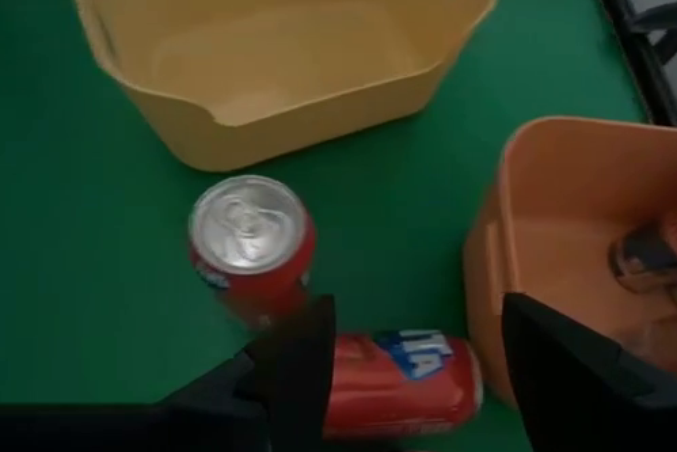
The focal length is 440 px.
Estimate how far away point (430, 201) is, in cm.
38.2
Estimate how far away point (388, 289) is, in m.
0.345
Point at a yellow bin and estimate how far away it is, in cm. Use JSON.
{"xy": [259, 71], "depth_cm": 40.8}
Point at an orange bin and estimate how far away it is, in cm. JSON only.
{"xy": [594, 174], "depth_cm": 32.8}
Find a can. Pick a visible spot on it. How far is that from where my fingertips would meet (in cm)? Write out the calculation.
Where the fingertips would meet: at (410, 311), depth ≈ 10.9 cm
Can: at (407, 390), depth ≈ 25.8 cm
Forward = object depth - fingertip depth = 25.8 - 10.9 = 14.9 cm
Right of the fingertips ≈ 1.3 cm
Down from the fingertips ≈ 7.2 cm
Straight-line distance = √(forward² + right² + down²) = √(14.9² + 1.3² + 7.2²) = 16.6 cm
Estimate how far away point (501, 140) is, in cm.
42.1
